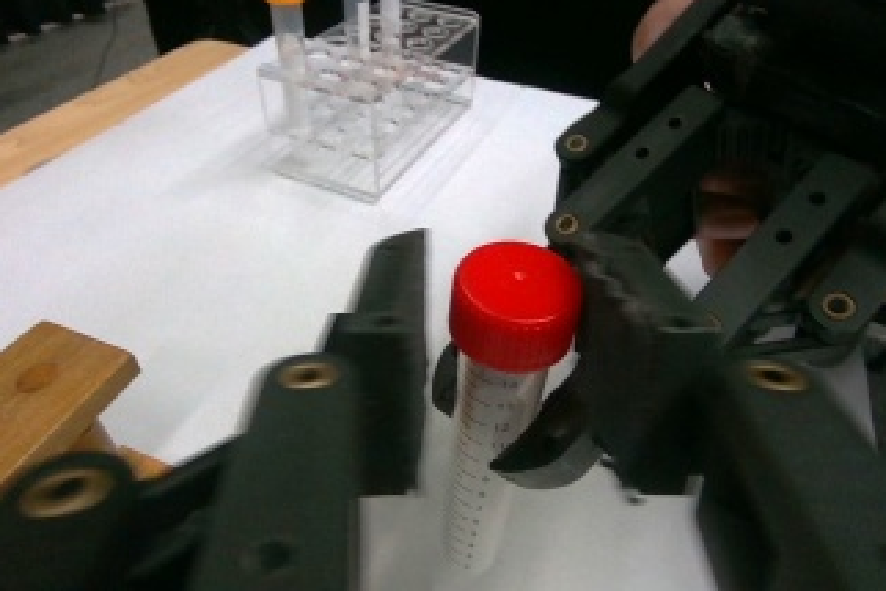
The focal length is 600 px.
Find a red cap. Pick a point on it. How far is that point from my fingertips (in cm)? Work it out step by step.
Where the fingertips would meet: pixel (503, 296), depth ≈ 11.2 cm
Red cap: pixel (515, 306), depth ≈ 8.6 cm
Ahead = object depth − fingertip depth = 8.6 − 11.2 = -2.6 cm
Right of the fingertips ≈ -0.1 cm
Down from the fingertips ≈ 0.0 cm
Straight-line distance = √(ahead² + right² + down²) = √((-2.6)² + (-0.1)² + 0.0²) = 2.6 cm
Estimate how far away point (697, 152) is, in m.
0.139
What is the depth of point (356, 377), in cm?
7.0
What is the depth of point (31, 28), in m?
2.030
